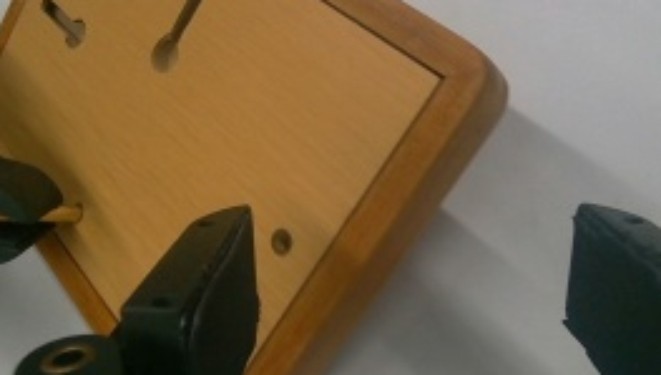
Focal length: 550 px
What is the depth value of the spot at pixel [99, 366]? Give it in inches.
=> 2.5 in
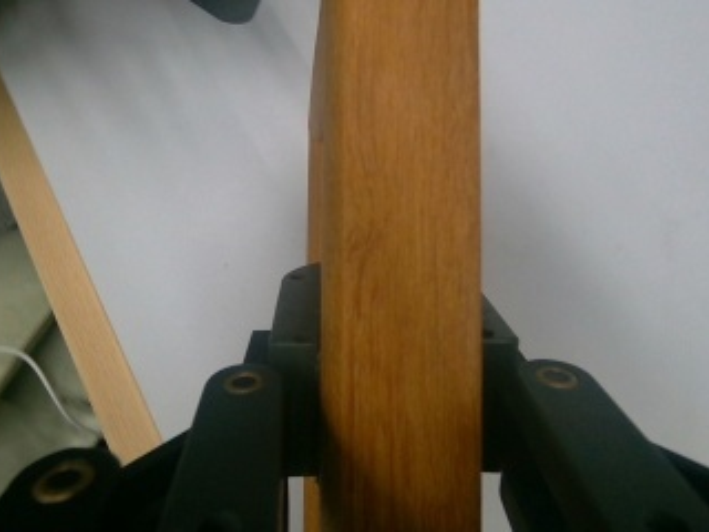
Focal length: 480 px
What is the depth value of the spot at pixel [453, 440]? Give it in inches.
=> 2.7 in
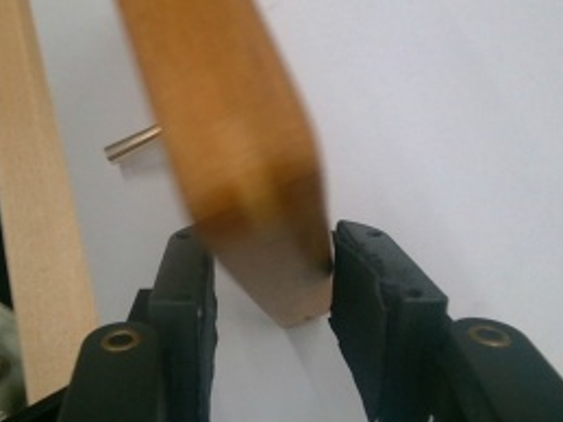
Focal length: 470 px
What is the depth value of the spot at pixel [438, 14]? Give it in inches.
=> 9.5 in
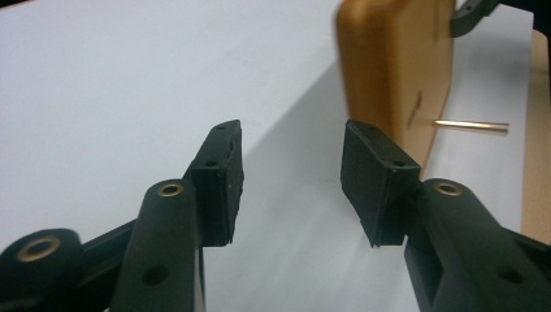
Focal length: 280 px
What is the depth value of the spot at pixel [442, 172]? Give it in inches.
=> 7.6 in
